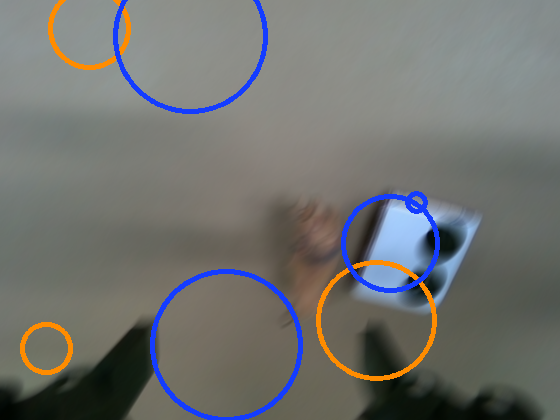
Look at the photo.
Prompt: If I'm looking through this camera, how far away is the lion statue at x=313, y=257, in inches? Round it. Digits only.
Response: 8

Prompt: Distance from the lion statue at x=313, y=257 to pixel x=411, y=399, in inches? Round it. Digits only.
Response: 5

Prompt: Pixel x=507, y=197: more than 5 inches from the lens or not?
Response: Yes.

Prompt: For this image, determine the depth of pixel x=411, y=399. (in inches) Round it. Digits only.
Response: 4

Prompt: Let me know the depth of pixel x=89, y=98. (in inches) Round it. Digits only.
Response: 10

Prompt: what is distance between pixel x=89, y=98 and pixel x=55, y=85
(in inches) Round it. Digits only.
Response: 1

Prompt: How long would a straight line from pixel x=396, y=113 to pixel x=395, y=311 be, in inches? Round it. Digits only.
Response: 7

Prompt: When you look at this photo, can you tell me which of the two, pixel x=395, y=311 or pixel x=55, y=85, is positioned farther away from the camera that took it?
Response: pixel x=395, y=311

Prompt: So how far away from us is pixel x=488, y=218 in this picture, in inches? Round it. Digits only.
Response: 11

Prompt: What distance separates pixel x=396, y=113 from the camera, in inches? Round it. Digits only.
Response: 10

